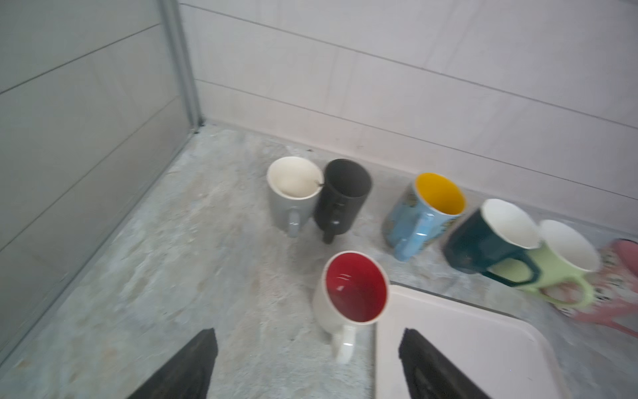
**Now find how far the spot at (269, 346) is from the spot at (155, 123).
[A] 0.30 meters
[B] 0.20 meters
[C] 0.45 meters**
C

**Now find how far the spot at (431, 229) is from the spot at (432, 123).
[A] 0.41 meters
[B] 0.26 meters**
B

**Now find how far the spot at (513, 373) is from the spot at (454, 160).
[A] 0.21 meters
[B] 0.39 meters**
B

